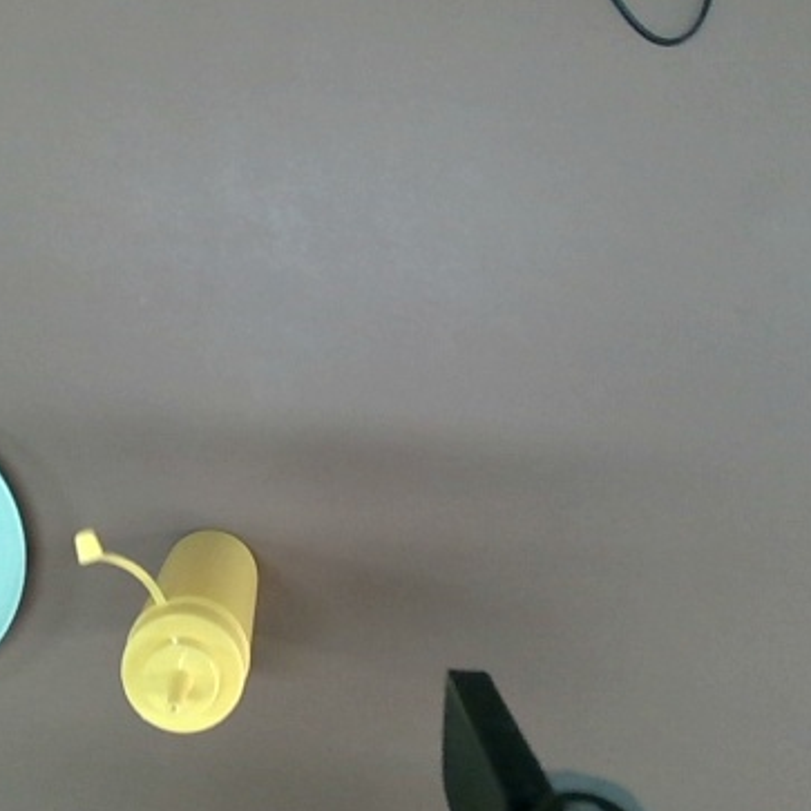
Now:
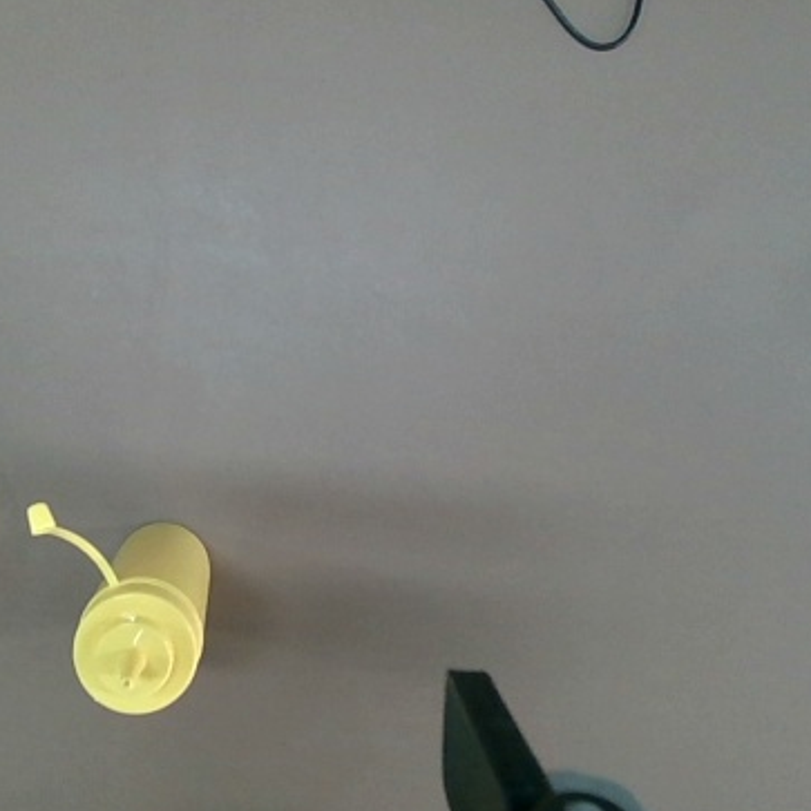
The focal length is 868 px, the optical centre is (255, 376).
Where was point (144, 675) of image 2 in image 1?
[191, 696]
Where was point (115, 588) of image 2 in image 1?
[160, 608]
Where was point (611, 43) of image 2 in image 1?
[678, 38]
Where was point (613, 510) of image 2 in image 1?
[670, 522]
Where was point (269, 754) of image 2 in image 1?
[316, 758]
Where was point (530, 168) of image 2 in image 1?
[589, 171]
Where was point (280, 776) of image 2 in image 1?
[327, 780]
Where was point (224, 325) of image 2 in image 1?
[273, 332]
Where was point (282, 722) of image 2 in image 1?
[330, 728]
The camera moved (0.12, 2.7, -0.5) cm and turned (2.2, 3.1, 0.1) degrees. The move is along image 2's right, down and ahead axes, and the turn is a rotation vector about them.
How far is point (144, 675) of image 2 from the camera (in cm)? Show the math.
Match in image 1: (191, 696)
Lens distortion: small
With the camera's turn undone = (191, 696) rotated by (-2.2, -3.1, -0.1) degrees = (143, 736)
Disparity in y = 736 − 675 = 61 px
Pixels from centre = 736 − 376 = 360 px
Depth = (focal length × move down − pixels from centre × move ahead) ÷ disparity = (868 × 2.7 − 360 × (-0.5)) ÷ 61 = (2343.6 − (-180)) ÷ 61 = 2523.6 ÷ 61 = 41.4 cm
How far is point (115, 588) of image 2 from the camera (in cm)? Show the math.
Match in image 1: (160, 608)
Lens distortion: small
With the camera's turn undone = (160, 608) rotated by (-2.2, -3.1, -0.1) degrees = (111, 646)
Disparity in y = 646 − 588 = 58 px
Pixels from centre = 646 − 376 = 270 px
Depth = (focal length × move down − pixels from centre × move ahead) ÷ disparity = (868 × 2.7 − 270 × (-0.5)) ÷ 58 = (2343.6 − (-135)) ÷ 58 = 2478.6 ÷ 58 = 42.7 cm
